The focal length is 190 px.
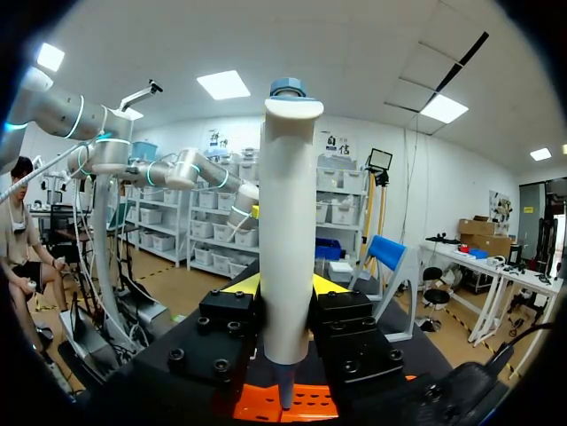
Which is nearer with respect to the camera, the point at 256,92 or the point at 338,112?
the point at 256,92

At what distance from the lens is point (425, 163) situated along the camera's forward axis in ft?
8.133

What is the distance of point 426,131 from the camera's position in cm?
240.1

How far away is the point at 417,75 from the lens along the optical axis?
4.149 feet

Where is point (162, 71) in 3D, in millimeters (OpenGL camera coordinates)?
(-1593, 1733, -1494)

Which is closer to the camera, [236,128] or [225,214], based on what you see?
[225,214]

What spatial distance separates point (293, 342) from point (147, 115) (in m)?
4.270

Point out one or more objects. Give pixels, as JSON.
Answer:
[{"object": "pipette", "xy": [287, 222]}]

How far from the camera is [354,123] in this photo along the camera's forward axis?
266.1 cm

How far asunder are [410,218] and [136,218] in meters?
4.737

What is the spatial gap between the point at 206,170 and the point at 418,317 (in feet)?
8.094

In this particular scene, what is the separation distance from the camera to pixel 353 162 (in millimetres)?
2639

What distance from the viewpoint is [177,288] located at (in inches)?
70.79

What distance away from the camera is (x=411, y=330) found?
1.128 ft

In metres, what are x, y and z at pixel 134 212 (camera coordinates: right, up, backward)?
(-2.982, -0.097, -2.738)

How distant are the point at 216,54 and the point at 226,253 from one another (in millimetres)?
2613

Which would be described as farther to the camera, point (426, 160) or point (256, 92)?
point (426, 160)

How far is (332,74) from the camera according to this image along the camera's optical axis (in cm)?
171.0
